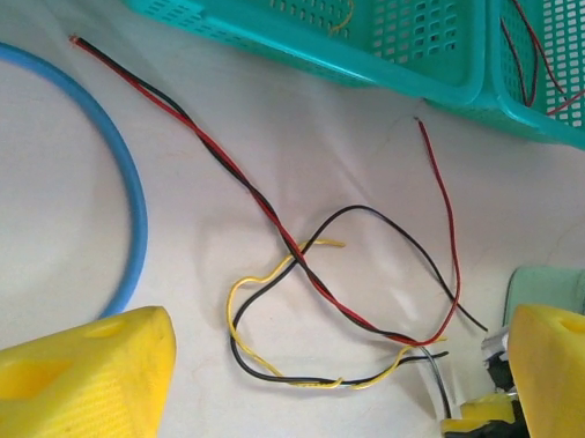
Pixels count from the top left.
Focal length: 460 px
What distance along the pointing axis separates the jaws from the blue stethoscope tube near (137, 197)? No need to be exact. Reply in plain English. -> Only counting the approach direction, the blue stethoscope tube near (137, 197) is forward of the fingertip plane by 17 cm.
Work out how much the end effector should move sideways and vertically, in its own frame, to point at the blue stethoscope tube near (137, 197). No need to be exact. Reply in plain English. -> To center the blue stethoscope tube near (137, 197) on the tool axis, the gripper moves 12 cm left and 7 cm down.
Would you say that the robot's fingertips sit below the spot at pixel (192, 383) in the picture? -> No.
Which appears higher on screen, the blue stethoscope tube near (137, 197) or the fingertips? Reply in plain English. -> The blue stethoscope tube near (137, 197) is higher in the shot.
